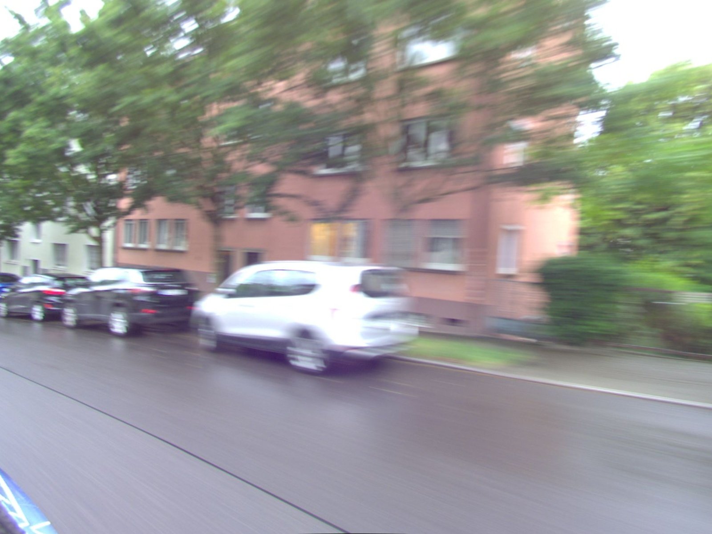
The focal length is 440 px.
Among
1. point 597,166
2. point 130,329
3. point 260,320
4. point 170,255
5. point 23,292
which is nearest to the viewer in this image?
point 260,320

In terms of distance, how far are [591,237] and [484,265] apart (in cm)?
1542

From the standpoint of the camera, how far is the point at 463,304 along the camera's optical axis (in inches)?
473

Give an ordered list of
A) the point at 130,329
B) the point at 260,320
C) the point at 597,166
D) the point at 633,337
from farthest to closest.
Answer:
the point at 633,337, the point at 130,329, the point at 597,166, the point at 260,320

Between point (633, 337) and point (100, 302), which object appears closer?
point (100, 302)

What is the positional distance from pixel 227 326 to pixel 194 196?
5.83m

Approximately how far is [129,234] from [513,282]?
1890cm

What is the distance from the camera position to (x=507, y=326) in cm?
1134

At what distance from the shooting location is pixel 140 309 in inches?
386

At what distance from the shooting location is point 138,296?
32.5ft

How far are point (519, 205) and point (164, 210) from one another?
51.5 feet

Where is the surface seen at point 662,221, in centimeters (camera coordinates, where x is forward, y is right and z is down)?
(2188, 1512, -220)

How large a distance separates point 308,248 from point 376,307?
9273 mm

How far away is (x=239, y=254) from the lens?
17.5m

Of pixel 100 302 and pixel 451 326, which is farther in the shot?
pixel 451 326

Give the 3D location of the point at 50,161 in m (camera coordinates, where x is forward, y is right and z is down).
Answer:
(13.74, -9.46, -3.16)

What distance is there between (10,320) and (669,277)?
20.6 m

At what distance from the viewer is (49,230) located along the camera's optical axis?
26878 mm

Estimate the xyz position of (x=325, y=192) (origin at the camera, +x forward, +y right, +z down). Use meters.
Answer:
(14.95, -1.04, -2.46)

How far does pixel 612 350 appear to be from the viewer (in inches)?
378

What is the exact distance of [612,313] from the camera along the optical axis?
9.65 metres

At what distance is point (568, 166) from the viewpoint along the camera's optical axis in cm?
795
